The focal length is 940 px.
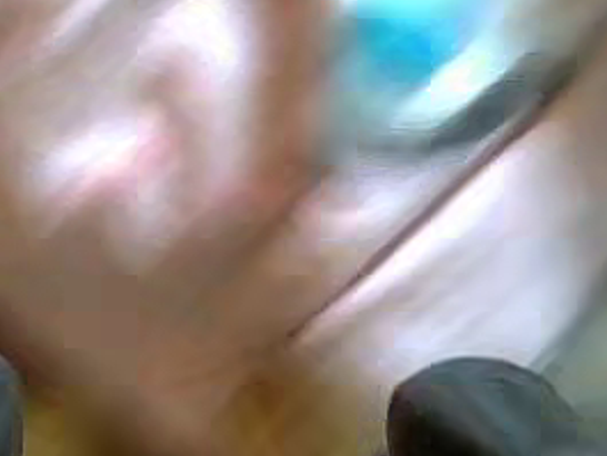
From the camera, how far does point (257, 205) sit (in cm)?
25.8

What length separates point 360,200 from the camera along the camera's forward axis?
0.231 meters

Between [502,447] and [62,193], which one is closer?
[502,447]

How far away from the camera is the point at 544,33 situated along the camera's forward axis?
0.741ft

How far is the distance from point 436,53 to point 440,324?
6.4cm

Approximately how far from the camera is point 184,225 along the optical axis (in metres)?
0.269

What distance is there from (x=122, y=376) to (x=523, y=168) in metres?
0.160

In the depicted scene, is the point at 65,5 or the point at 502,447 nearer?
the point at 502,447

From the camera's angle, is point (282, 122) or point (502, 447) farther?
point (282, 122)

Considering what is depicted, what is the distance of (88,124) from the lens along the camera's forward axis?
270mm

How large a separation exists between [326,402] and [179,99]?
0.309ft

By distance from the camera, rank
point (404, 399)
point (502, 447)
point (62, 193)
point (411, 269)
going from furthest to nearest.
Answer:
1. point (62, 193)
2. point (411, 269)
3. point (404, 399)
4. point (502, 447)

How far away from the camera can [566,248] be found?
0.236 meters

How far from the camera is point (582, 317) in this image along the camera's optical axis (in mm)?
244

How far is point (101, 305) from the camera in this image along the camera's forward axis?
0.300 m

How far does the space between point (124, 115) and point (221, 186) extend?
0.036m

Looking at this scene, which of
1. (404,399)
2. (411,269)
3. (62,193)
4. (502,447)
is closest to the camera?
(502,447)

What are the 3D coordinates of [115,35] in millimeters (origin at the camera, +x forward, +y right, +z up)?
(263, -54, 54)

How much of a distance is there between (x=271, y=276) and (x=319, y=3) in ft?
0.235

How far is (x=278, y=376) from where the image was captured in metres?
0.266

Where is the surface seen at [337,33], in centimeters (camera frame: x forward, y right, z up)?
(23.9, 0.7, 4.7)

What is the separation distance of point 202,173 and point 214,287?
0.034m

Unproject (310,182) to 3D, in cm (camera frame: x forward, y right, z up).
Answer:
(24.5, 0.1, 1.2)
